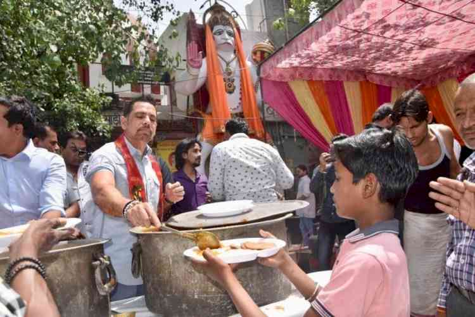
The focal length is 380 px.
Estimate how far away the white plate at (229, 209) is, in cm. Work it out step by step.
Opposite edges: (199, 212), (253, 206)
True size ≈ 25.4 cm
Size in the image = √((253 − 199)² + (212 − 206)²) = 54 px
Distance = focal length × true size / size in the image = 380 × 25.4 / 54 = 178.7 cm
